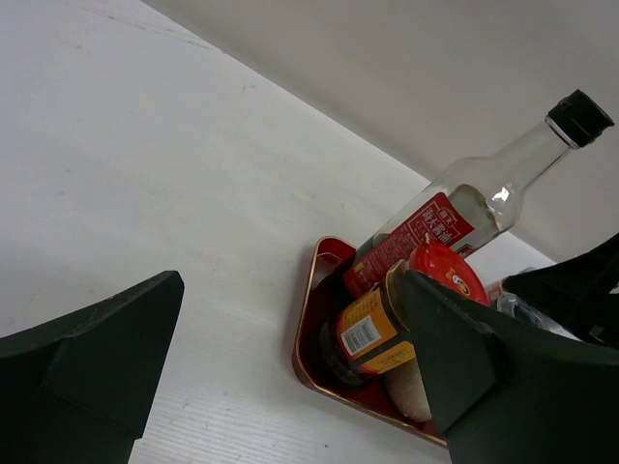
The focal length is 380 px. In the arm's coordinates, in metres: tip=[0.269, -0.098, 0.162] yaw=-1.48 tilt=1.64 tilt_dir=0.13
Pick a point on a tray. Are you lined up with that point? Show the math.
Tray: pixel (370, 400)
Where the gripper would land if lowered straight down: (169, 400)
Gap right in the image ≈ 0.161 m
Gap up in the image ≈ 0.029 m
Image right, in the arm's axes = (cos(yaw), sin(yaw)) = (cos(-1.48), sin(-1.48)) = (0.091, -0.996)
Image up, in the arm's axes = (-sin(yaw), cos(yaw)) = (0.996, 0.091)
Move = gap right × image right + gap up × image up = 0.161 × (0.091, -0.996) + 0.029 × (0.996, 0.091) = (0.044, -0.158) m
Target = tip + move = (0.269, -0.098) + (0.044, -0.158) = (0.313, -0.256) m
Length of the move = √(0.044² + (-0.158)²) = 0.164 m
Lined up (within 0.02 m)? 0.164 ≥ 0.02, so no
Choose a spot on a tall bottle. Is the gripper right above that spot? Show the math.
Tall bottle: pixel (471, 203)
Where the gripper would land if lowered straight down: (169, 400)
Gap right in the image ≈ 0.131 m
Gap up in the image ≈ 0.107 m
Image right, in the arm's axes = (cos(yaw), sin(yaw)) = (cos(-1.48), sin(-1.48)) = (0.091, -0.996)
Image up, in the arm's axes = (-sin(yaw), cos(yaw)) = (0.996, 0.091)
Move = gap right × image right + gap up × image up = 0.131 × (0.091, -0.996) + 0.107 × (0.996, 0.091) = (0.118, -0.121) m
Target = tip + move = (0.269, -0.098) + (0.118, -0.121) = (0.387, -0.219) m
Length of the move = √(0.118² + (-0.121)²) = 0.169 m
Lined up (within 0.02 m)? 0.169 ≥ 0.02, so no
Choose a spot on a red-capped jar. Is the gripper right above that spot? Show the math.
Red-capped jar: pixel (366, 340)
Where the gripper would land if lowered straight down: (169, 400)
Gap right in the image ≈ 0.108 m
Gap up in the image ≈ 0.041 m
Image right, in the arm's axes = (cos(yaw), sin(yaw)) = (cos(-1.48), sin(-1.48)) = (0.091, -0.996)
Image up, in the arm's axes = (-sin(yaw), cos(yaw)) = (0.996, 0.091)
Move = gap right × image right + gap up × image up = 0.108 × (0.091, -0.996) + 0.041 × (0.996, 0.091) = (0.051, -0.104) m
Target = tip + move = (0.269, -0.098) + (0.051, -0.104) = (0.320, -0.202) m
Length of the move = √(0.051² + (-0.104)²) = 0.116 m
Lined up (within 0.02 m)? 0.116 ≥ 0.02, so no
